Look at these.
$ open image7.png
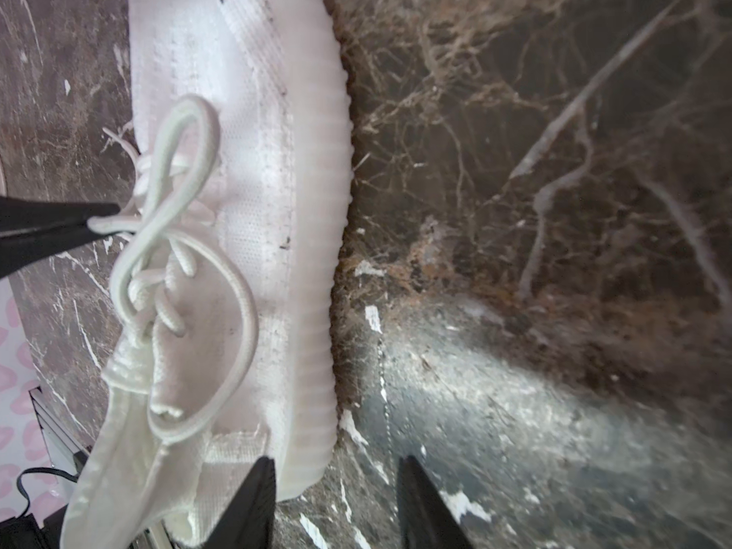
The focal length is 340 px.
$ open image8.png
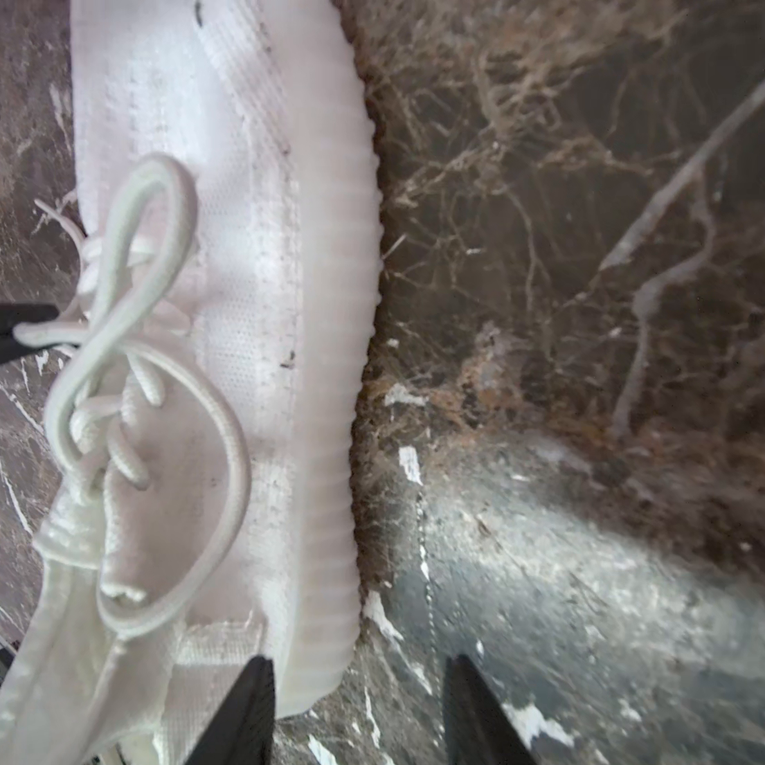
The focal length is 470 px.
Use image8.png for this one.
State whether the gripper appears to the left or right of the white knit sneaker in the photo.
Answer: Right.
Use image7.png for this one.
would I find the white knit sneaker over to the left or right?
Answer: Left.
